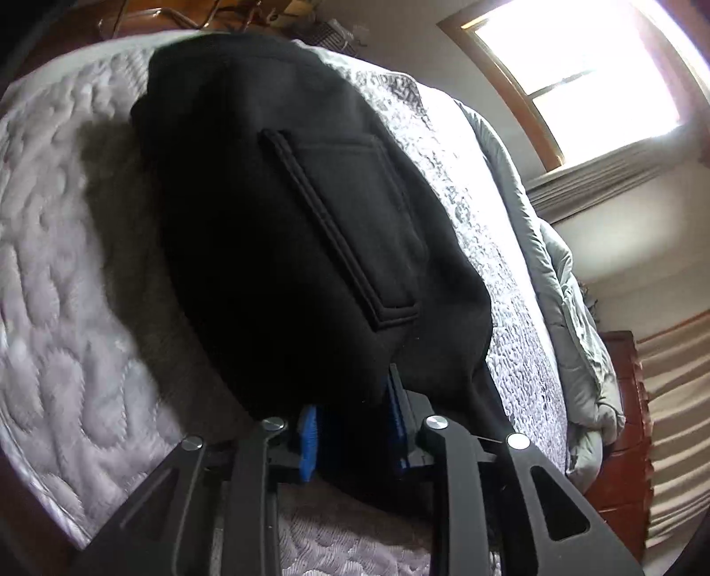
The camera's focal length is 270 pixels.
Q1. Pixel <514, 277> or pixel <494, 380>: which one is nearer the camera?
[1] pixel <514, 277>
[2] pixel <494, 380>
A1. [2] pixel <494, 380>

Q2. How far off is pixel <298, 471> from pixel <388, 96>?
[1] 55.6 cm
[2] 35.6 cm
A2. [1] 55.6 cm

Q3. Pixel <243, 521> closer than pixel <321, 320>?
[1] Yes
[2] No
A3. [1] Yes

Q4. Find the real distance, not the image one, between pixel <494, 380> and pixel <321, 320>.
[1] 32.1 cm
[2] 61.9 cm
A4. [1] 32.1 cm

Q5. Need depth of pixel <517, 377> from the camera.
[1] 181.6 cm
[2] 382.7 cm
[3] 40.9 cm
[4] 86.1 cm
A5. [3] 40.9 cm

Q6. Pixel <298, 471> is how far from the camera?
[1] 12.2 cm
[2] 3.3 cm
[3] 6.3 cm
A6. [3] 6.3 cm

